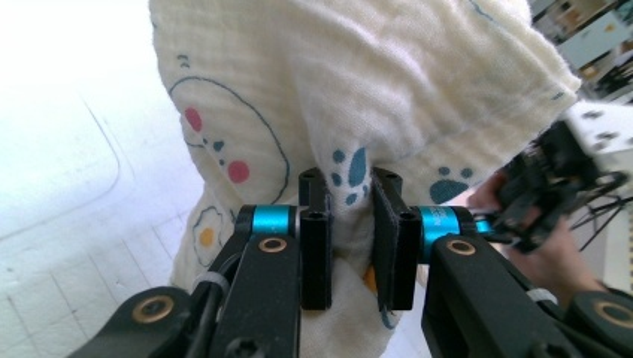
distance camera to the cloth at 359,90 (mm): 92
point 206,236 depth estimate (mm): 147
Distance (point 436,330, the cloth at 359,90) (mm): 63
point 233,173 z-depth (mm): 114
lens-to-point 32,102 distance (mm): 218
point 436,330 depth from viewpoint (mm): 69
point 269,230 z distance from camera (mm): 81
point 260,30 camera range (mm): 99
